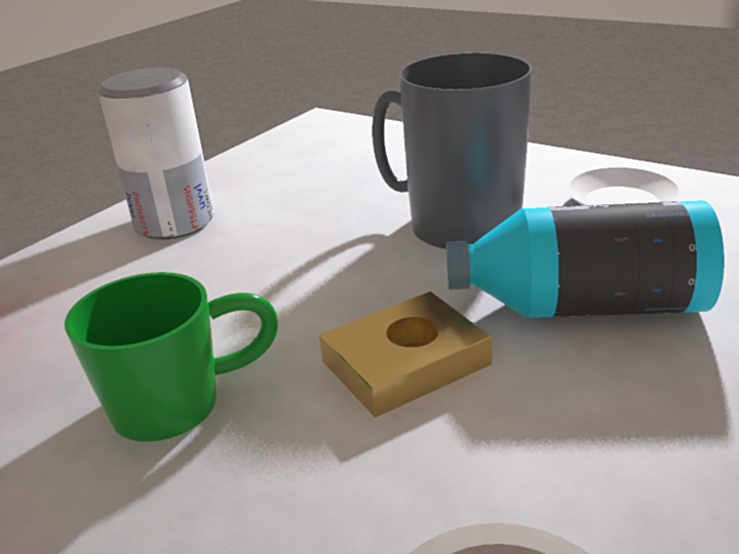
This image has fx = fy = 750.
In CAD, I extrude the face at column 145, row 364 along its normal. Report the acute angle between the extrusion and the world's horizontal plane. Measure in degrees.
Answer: 5
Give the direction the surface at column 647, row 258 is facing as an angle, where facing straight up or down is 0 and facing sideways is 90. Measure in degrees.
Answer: 59
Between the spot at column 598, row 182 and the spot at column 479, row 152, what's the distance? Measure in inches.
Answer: 6.3
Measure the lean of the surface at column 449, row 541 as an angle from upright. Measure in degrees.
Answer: 90
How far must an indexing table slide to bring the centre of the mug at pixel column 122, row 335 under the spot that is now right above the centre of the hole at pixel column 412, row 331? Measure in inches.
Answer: 5.7
